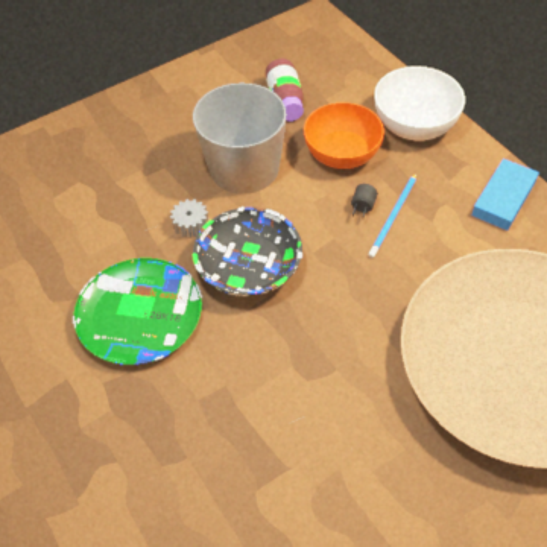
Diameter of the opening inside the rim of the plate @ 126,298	139 millimeters
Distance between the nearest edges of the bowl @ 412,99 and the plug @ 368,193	93 millimeters
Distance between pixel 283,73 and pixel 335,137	116 millimeters
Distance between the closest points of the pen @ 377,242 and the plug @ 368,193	22 millimeters
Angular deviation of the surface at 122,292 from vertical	90°
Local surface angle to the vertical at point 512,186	90°
